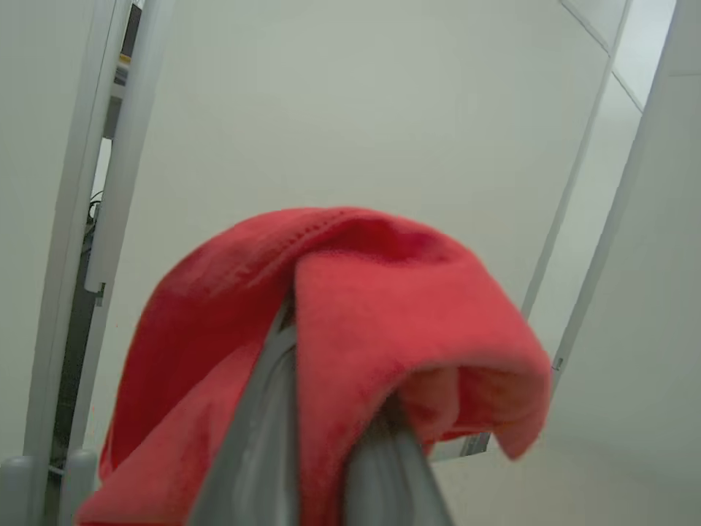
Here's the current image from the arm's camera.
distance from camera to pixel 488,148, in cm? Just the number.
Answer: 78.7
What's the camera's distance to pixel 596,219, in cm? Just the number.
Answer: 87.7
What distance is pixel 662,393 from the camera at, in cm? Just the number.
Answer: 72.2
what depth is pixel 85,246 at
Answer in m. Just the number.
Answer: 0.428
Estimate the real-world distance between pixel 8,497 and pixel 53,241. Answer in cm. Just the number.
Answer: 37.9
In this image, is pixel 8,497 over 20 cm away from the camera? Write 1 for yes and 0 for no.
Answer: 1
